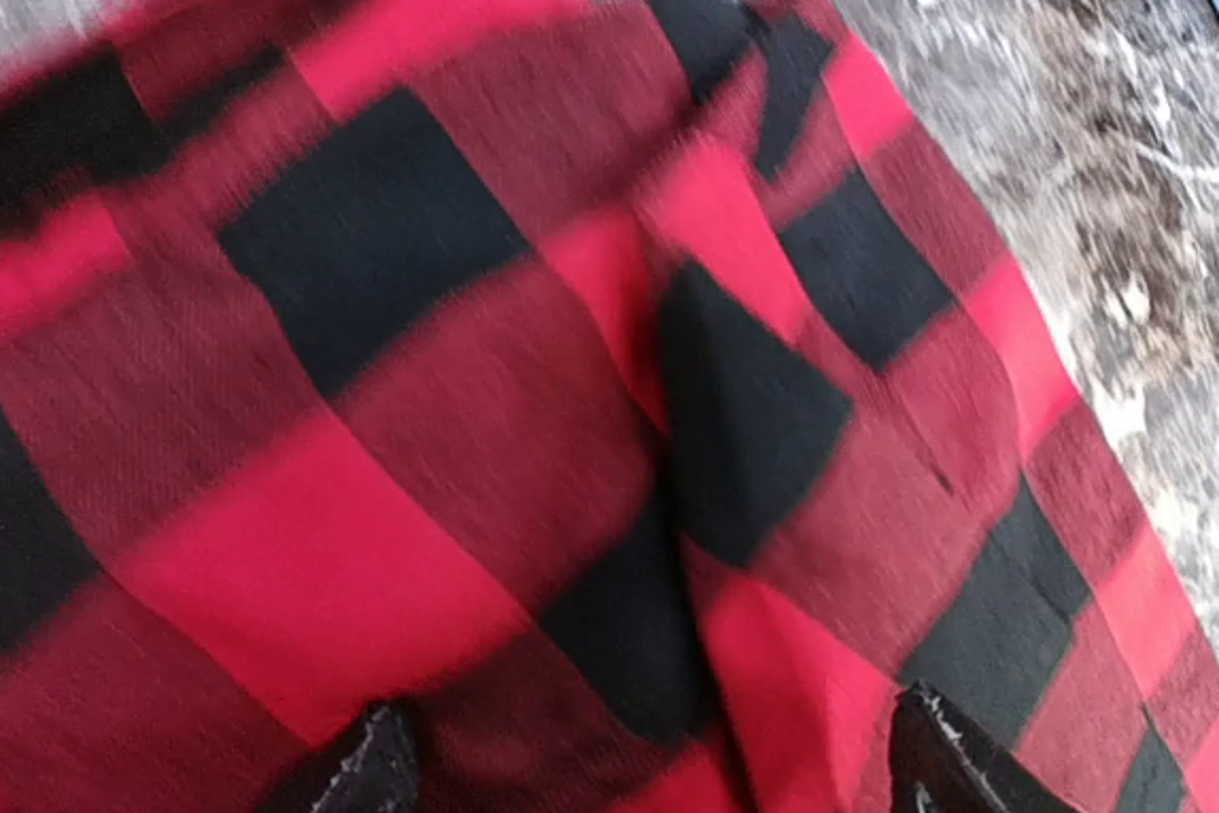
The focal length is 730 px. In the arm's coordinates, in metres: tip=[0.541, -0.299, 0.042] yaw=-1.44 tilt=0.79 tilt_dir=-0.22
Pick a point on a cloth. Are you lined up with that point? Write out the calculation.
Cloth: at (531, 359)
Spot straight below the gripper: (640, 723)
Gap right in the picture ~ -0.017 m
Gap up in the picture ~ 0.054 m
Picture right, in the arm's axes = (cos(yaw), sin(yaw)) = (cos(-1.44), sin(-1.44)) = (0.130, -0.991)
Picture up, in the arm's axes = (-sin(yaw), cos(yaw)) = (0.991, 0.130)
Move = gap right * picture right + gap up * picture up = -0.017 * (0.130, -0.991) + 0.054 * (0.991, 0.130) = (0.051, 0.024) m
Goal = tip + move = (0.541, -0.299) + (0.051, 0.024) = (0.592, -0.275) m
Distance to move = sqrt(0.051**2 + 0.024**2) = 0.056 m
Lined up (within 0.02 m)? 0.056 >= 0.02, so no
